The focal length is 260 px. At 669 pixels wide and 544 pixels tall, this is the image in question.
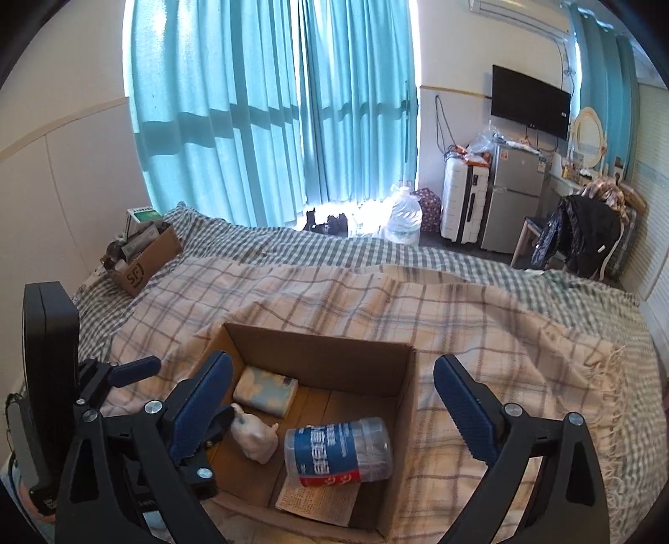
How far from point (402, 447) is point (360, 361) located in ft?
0.35

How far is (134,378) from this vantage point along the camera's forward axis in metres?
0.16

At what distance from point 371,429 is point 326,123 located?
2258 mm

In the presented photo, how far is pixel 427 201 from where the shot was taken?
1.74 m

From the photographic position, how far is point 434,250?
0.52 metres

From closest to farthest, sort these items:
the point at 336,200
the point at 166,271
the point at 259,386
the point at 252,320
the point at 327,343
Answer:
the point at 327,343
the point at 259,386
the point at 252,320
the point at 166,271
the point at 336,200

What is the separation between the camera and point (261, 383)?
304 millimetres

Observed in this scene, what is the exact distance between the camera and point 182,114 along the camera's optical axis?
0.78 meters

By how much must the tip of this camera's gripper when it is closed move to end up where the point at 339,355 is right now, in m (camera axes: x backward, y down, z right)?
(-0.132, 0.041, 0.005)

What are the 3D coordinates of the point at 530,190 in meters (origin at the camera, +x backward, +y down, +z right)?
(-1.324, -0.629, 1.360)

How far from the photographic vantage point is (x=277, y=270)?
0.49 meters

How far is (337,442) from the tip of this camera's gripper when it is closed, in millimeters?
108

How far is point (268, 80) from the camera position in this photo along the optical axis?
4.040 ft

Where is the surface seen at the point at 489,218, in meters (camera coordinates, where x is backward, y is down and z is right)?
(-1.539, -0.441, 1.092)

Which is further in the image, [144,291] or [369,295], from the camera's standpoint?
[144,291]

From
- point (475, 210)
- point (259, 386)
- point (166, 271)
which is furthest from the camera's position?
point (475, 210)

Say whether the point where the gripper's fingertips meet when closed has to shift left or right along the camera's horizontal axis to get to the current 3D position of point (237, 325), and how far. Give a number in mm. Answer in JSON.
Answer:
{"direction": "left", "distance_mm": 111}

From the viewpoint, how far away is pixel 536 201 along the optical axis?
4.421ft

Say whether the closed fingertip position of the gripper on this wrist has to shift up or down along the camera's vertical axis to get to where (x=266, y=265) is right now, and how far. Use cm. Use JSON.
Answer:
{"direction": "up", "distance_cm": 6.8}

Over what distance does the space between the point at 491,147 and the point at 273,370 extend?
1.86 metres

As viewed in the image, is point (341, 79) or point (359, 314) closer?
point (359, 314)

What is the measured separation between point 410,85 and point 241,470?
91.70 inches

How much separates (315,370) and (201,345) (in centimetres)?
18.3

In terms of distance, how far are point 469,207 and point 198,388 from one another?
6.030 feet

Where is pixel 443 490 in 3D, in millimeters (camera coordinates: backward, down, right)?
(-187, 221, 116)

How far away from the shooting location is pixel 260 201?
1535 mm

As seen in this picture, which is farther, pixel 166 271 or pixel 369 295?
pixel 166 271
